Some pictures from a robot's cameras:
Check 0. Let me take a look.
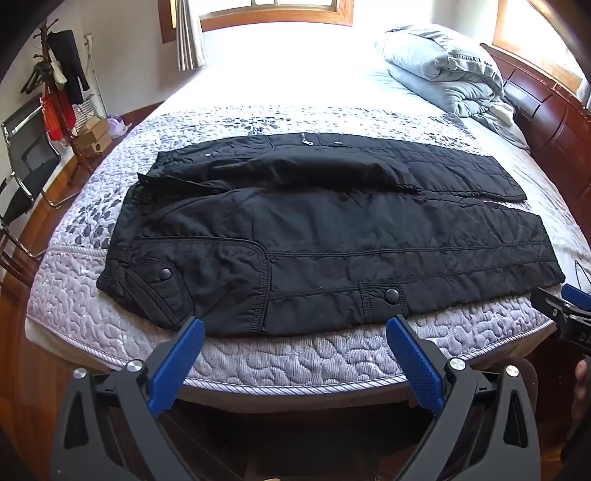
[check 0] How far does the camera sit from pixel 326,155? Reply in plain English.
The camera sees pixel 326,155 at a depth of 0.330 metres.
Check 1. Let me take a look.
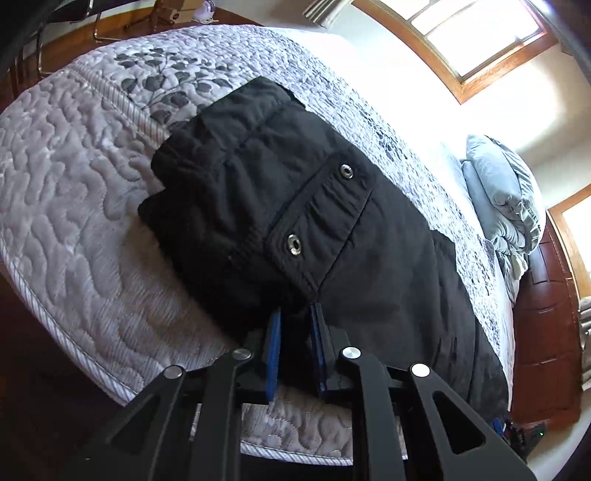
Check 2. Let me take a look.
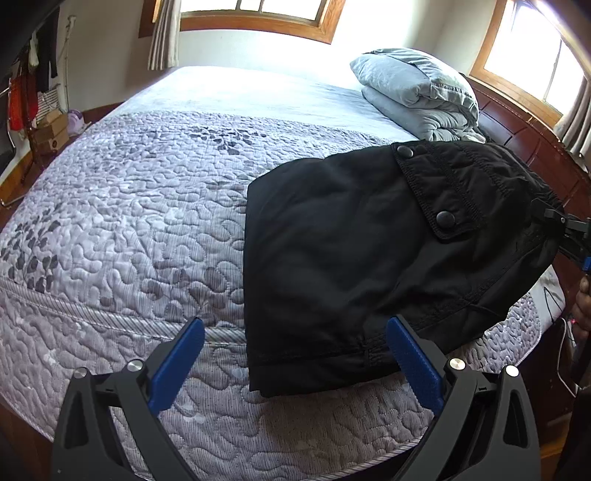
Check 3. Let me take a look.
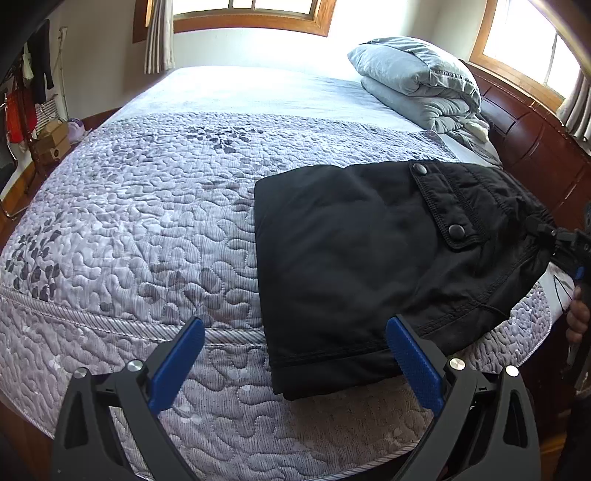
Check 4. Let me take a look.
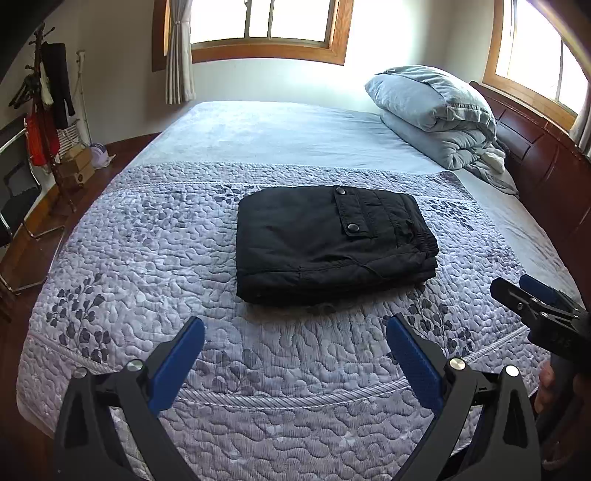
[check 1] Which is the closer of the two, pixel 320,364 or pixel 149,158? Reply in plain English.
Looking at pixel 320,364 and pixel 149,158, the camera sits closer to pixel 320,364.
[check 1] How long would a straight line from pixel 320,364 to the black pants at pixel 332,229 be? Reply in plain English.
The distance separating pixel 320,364 and the black pants at pixel 332,229 is roughly 0.087 metres.
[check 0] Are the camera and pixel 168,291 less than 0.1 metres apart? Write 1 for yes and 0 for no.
0
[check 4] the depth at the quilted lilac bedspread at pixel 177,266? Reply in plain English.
The range from the camera to the quilted lilac bedspread at pixel 177,266 is 0.321 metres.
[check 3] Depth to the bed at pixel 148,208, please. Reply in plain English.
From the look of it, the bed at pixel 148,208 is 0.242 metres from the camera.
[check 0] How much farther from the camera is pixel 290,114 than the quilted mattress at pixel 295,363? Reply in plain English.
Behind the quilted mattress at pixel 295,363, at a greater camera distance, sits pixel 290,114, by 0.360 metres.
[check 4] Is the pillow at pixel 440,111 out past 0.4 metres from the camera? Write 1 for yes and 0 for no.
1
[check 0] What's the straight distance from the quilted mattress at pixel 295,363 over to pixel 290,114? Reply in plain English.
The distance of the quilted mattress at pixel 295,363 from pixel 290,114 is about 0.623 metres.
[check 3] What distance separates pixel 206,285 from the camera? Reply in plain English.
Relative to the camera, pixel 206,285 sits at a depth of 0.196 metres.
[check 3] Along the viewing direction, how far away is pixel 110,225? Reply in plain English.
Measured from the camera, pixel 110,225 is 0.212 metres away.
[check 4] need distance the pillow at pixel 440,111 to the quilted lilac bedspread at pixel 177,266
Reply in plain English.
From the pillow at pixel 440,111 to the quilted lilac bedspread at pixel 177,266 it is 1.046 metres.
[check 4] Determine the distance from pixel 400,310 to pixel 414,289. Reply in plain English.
Measured point to point, pixel 400,310 and pixel 414,289 are 0.056 metres apart.
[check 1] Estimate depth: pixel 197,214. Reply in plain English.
Pixel 197,214 sits 0.107 metres from the camera.
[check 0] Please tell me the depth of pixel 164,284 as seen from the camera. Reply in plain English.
The depth of pixel 164,284 is 0.232 metres.
